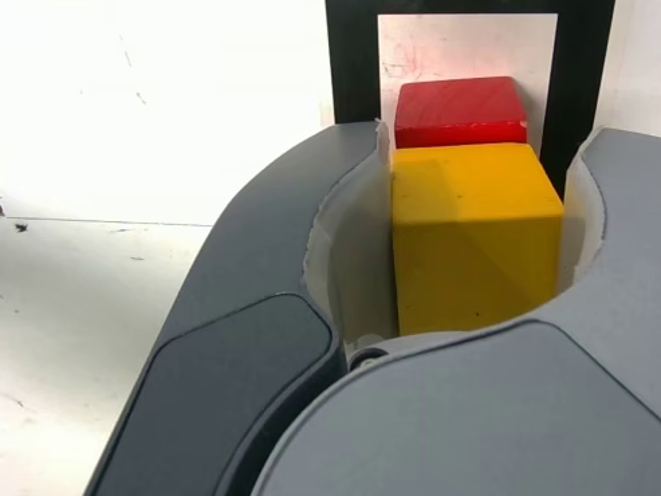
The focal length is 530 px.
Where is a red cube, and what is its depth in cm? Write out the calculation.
Location: (456, 110)
Edges: (396, 115), (525, 109)
Apparent span = √((525 − 396)² + (115 − 109)²) = 129 px
True span ≈ 4.0 cm
Depth = focal length × true span ÷ apparent span = 530 × 4.0 ÷ 129 = 16.4 cm
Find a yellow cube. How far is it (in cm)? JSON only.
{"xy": [472, 235], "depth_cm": 11.8}
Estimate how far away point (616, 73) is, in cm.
18.4
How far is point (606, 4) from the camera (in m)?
0.173
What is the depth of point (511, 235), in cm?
11.7
